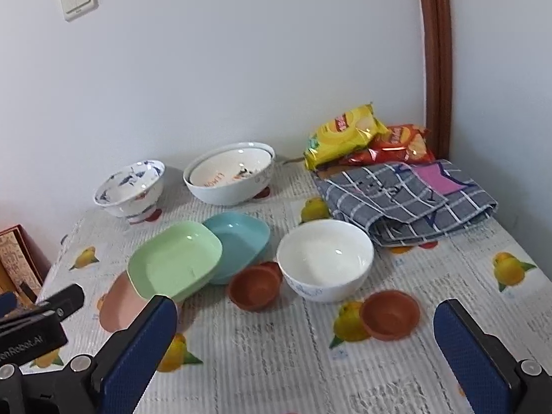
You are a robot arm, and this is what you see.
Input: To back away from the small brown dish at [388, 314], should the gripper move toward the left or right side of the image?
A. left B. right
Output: A. left
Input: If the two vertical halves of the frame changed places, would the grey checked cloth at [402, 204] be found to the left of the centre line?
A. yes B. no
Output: A. yes
